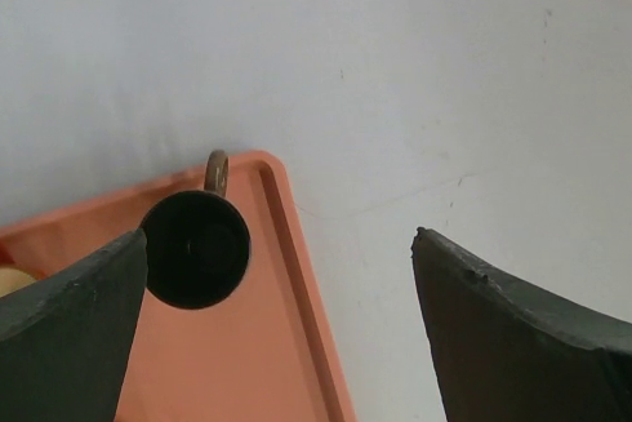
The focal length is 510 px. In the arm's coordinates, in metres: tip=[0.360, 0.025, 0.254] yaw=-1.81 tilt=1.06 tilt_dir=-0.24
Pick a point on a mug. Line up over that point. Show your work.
Mug: pixel (208, 229)
Going straight down, the gripper lands at: (282, 260)
Offset right in the image ≈ -0.051 m
Offset up in the image ≈ 0.022 m
Image right, in the arm's axes = (cos(yaw), sin(yaw)) = (cos(-1.81), sin(-1.81)) = (-0.237, -0.972)
Image up, in the arm's axes = (-sin(yaw), cos(yaw)) = (0.972, -0.237)
Move = offset right × image right + offset up × image up = -0.051 × (-0.237, -0.972) + 0.022 × (0.972, -0.237) = (0.033, 0.044) m
New position = tip + move = (0.360, 0.025) + (0.033, 0.044) = (0.393, 0.069) m
Length of the move = √(0.033² + 0.044²) = 0.055 m
Lined up before the move (within 0.02 m)? 0.055 ≥ 0.02, so no
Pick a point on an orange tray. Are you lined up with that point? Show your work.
Orange tray: pixel (234, 395)
Going straight down, the gripper lands at: (282, 260)
Offset right in the image ≈ -0.034 m
Offset up in the image ≈ -0.094 m
Image right, in the arm's axes = (cos(yaw), sin(yaw)) = (cos(-1.81), sin(-1.81)) = (-0.237, -0.972)
Image up, in the arm's axes = (-sin(yaw), cos(yaw)) = (0.972, -0.237)
Move = offset right × image right + offset up × image up = -0.034 × (-0.237, -0.972) + (-0.094) × (0.972, -0.237) = (-0.083, 0.055) m
New position = tip + move = (0.360, 0.025) + (-0.083, 0.055) = (0.277, 0.080) m
Length of the move = √((-0.083)² + 0.055²) = 0.100 m
Lined up (within 0.02 m)? 0.100 ≥ 0.02, so no
